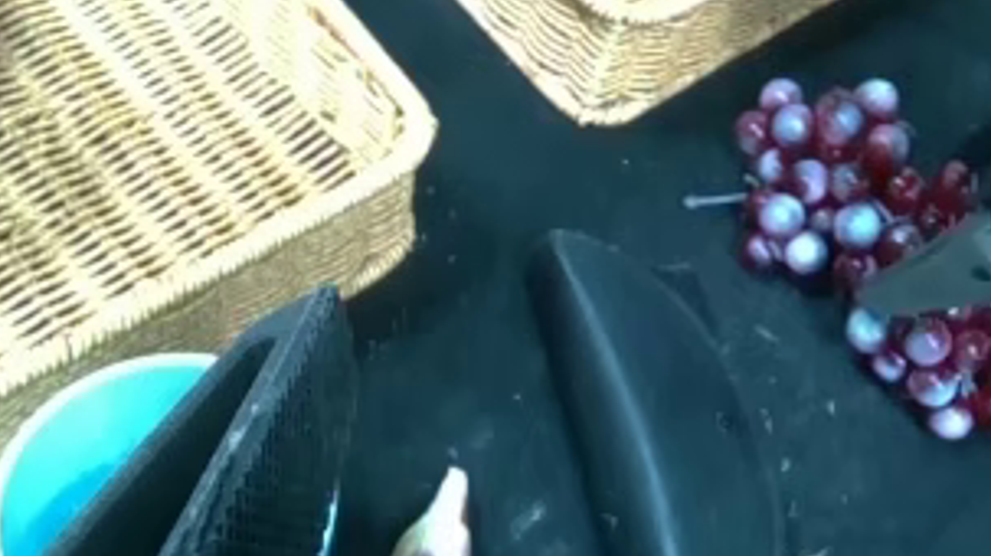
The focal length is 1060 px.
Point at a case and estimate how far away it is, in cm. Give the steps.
Position in the image: (662, 462)
Opposite edges: (587, 483), (763, 433)
Size in the image = sqrt((763 - 587)**2 + (483 - 433)**2) = 183 px
Physical size ~ 6.6 cm
Distance = focal length * physical size / size in the image = 1060 * 6.6 / 183 = 38.2 cm
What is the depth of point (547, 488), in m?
0.383
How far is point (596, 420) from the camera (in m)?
0.375
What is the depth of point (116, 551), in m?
0.085
